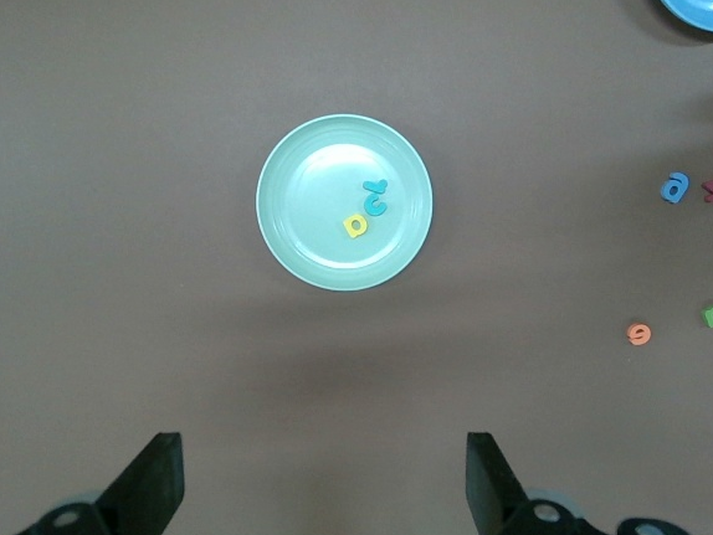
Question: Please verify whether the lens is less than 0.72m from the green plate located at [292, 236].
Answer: yes

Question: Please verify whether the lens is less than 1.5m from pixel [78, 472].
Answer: yes

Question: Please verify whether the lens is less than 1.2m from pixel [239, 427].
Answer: yes

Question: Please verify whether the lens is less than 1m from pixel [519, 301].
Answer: yes

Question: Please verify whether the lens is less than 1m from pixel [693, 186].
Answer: yes

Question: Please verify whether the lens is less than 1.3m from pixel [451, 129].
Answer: yes

